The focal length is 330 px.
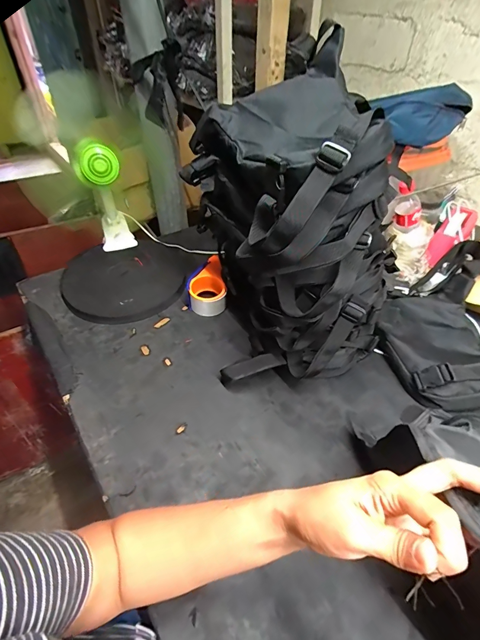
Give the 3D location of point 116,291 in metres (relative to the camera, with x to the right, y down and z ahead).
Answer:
(-0.277, -0.065, 0.746)

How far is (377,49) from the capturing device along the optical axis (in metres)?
1.145

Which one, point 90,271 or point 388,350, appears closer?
point 388,350

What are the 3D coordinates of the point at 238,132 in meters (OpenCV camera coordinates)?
(-0.002, -0.269, 0.475)

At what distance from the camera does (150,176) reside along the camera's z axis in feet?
3.948

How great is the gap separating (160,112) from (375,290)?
76.2 centimetres

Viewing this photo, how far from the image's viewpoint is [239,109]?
0.498m

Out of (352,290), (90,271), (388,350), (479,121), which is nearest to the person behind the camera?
(352,290)

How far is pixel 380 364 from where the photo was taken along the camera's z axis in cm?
62.8

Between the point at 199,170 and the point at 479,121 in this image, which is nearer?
the point at 199,170

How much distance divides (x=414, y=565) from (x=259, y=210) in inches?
14.43

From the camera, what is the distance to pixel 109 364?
0.624 m

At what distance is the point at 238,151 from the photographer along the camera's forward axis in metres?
0.465

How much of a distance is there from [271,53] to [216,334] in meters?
0.910

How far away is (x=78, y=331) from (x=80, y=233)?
843 millimetres

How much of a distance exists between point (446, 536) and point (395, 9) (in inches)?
56.15

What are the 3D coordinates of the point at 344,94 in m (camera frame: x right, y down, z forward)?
(0.149, -0.322, 0.475)

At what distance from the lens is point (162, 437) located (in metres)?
0.522

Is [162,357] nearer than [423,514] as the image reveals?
No

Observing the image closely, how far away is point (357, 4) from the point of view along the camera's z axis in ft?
3.714

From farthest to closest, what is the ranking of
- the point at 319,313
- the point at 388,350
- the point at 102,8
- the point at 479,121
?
the point at 102,8, the point at 479,121, the point at 388,350, the point at 319,313

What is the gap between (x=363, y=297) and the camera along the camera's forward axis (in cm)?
51.7

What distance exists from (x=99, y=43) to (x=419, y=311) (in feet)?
7.360
